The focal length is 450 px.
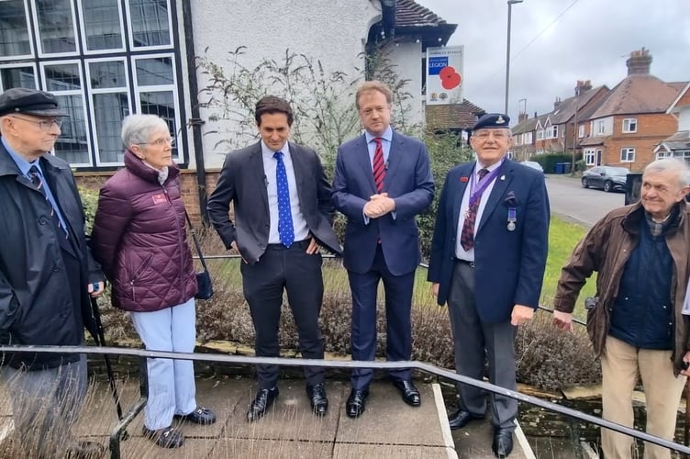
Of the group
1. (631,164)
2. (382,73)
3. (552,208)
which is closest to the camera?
(382,73)

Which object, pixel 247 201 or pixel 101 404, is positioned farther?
pixel 247 201

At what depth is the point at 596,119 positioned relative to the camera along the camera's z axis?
50906mm

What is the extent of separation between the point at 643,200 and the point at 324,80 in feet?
21.3

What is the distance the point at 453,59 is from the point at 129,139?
8100 millimetres

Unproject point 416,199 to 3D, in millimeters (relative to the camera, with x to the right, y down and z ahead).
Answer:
(434, -182, 2760)

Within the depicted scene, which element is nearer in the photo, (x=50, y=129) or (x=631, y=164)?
(x=50, y=129)

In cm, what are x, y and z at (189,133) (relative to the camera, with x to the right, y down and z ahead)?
(-302, -186, 877)

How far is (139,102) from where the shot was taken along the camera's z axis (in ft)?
28.9

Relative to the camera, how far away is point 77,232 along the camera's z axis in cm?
234

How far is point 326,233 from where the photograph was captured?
291 cm

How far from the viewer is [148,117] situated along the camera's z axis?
8.19 feet

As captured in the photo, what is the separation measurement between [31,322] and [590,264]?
3166 mm

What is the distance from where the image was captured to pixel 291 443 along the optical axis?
94.4 inches

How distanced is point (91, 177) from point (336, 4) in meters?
5.74

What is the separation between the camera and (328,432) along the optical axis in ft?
9.06

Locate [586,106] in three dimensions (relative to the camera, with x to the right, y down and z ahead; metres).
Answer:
(31.19, -15.80, 58.31)

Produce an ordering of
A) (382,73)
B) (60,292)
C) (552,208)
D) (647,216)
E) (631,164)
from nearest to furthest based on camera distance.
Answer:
(60,292) → (647,216) → (382,73) → (552,208) → (631,164)

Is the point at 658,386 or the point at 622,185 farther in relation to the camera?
the point at 622,185

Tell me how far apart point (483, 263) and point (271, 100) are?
1586 millimetres

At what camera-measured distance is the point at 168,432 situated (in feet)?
8.52

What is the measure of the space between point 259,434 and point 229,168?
1.60 m

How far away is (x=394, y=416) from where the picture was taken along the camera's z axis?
2930 millimetres
